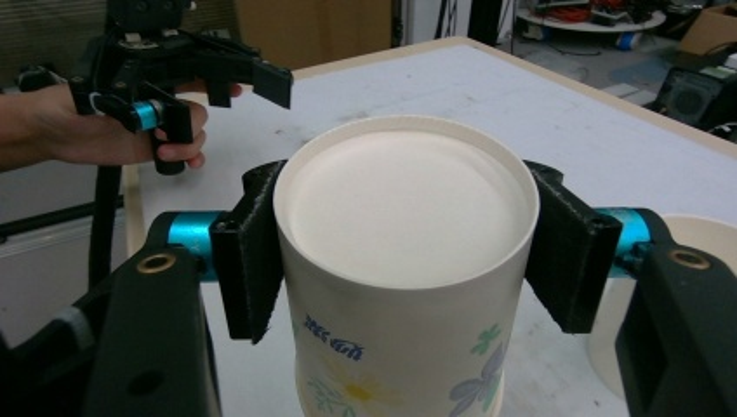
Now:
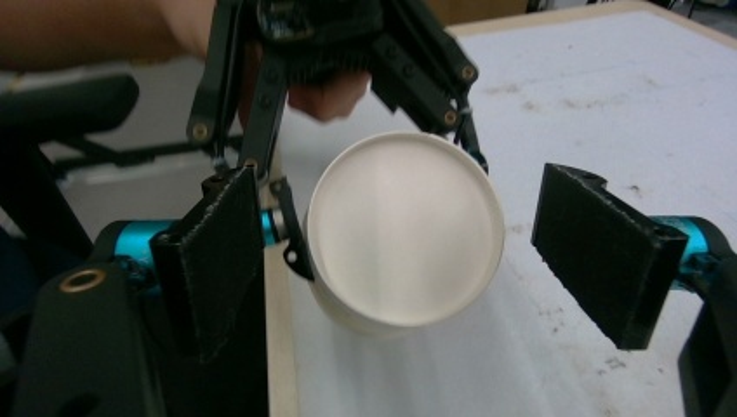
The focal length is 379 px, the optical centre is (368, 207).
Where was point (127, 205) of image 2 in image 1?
out of view
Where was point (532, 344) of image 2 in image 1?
hidden
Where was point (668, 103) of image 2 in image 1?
[483, 113]
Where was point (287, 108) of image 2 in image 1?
[148, 155]
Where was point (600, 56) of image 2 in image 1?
[432, 81]
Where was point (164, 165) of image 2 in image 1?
[25, 241]
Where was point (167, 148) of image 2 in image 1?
[28, 221]
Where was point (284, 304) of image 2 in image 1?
hidden
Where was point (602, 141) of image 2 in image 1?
hidden
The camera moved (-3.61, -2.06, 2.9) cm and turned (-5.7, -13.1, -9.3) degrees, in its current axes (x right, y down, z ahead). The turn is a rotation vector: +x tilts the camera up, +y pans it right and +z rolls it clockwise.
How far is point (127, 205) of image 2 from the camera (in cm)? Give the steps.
Match in image 1: out of view, so can't triangulate
Depth by eye ≈ 116.8 cm
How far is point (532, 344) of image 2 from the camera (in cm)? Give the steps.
Match in image 1: hidden, so can't triangulate
Depth by eye ≈ 20.4 cm
